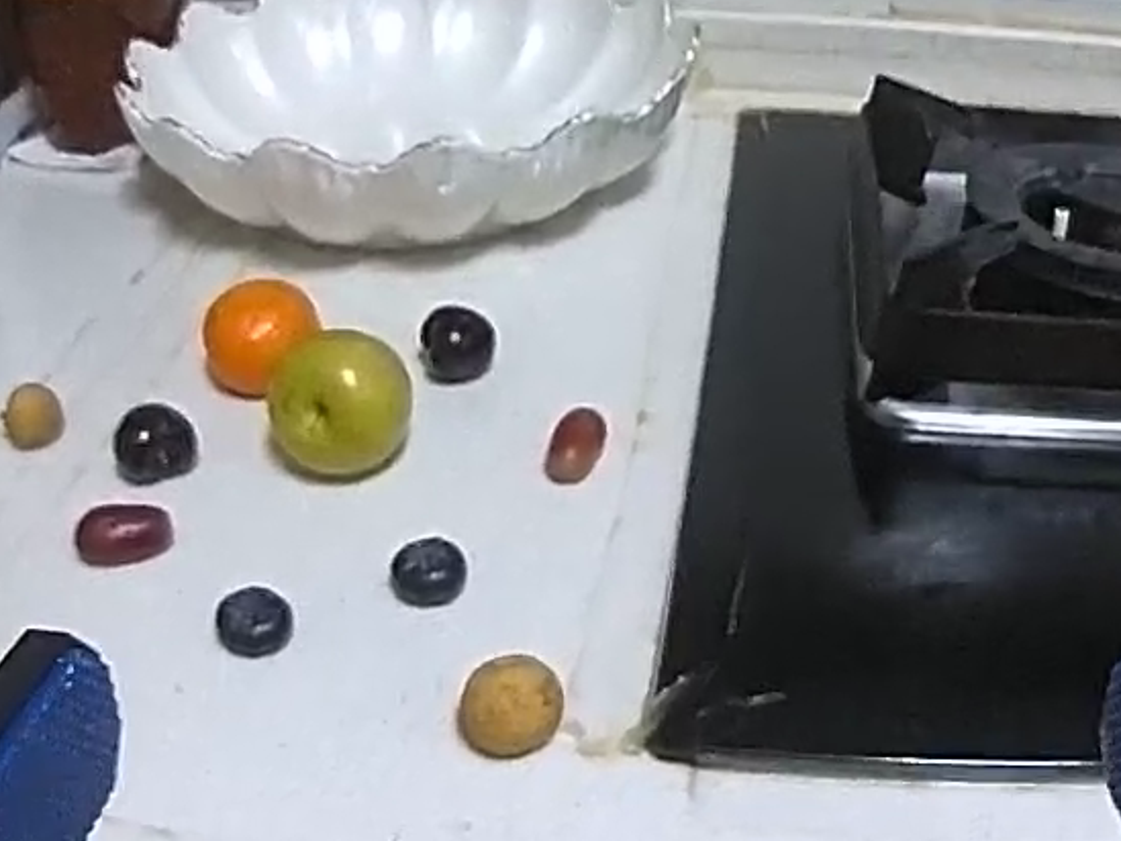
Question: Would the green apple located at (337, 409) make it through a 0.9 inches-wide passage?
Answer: No

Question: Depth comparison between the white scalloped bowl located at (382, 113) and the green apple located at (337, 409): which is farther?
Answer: white scalloped bowl

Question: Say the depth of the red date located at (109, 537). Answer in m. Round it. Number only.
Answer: 0.37

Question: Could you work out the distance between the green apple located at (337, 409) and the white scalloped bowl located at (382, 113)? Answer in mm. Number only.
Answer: 318

